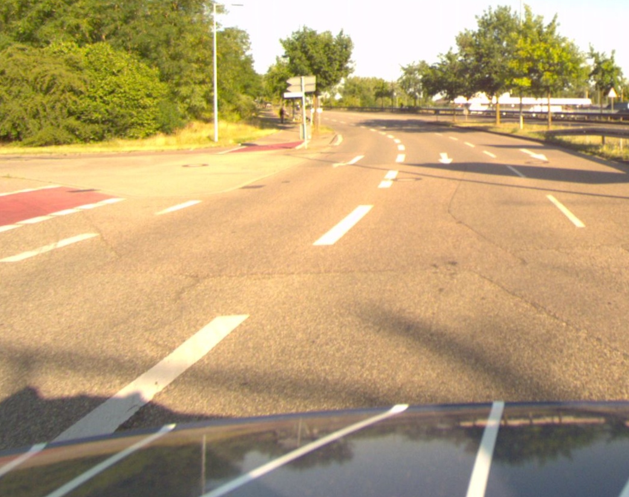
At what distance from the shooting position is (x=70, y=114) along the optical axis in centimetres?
3455

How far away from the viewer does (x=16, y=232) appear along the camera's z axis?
1044cm

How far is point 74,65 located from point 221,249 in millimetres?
30100

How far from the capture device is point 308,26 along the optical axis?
4065 cm

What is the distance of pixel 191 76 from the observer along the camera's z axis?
42677mm

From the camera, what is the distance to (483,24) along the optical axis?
1587 inches

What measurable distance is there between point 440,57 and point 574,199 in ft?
160

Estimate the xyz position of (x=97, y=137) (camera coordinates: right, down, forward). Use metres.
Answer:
(-11.25, -6.41, 35.34)

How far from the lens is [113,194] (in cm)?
1471

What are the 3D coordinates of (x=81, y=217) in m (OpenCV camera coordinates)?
(-3.82, -0.69, 11.65)

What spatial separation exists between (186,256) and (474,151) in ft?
53.0

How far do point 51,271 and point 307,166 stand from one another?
39.7 feet

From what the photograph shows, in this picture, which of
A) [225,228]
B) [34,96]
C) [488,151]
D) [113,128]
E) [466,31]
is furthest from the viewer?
[466,31]

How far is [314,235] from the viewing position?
8.67 m

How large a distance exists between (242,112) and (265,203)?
182 feet

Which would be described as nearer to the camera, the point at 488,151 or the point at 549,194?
the point at 549,194

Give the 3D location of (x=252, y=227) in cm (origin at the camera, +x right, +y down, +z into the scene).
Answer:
(-85, -36, 961)

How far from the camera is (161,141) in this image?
34.3m

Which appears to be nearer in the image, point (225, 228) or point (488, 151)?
point (225, 228)

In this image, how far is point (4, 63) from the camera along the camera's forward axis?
107 ft

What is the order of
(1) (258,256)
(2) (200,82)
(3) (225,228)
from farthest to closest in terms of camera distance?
(2) (200,82)
(3) (225,228)
(1) (258,256)

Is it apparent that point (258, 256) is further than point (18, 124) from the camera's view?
No

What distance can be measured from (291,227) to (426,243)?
2.61 m
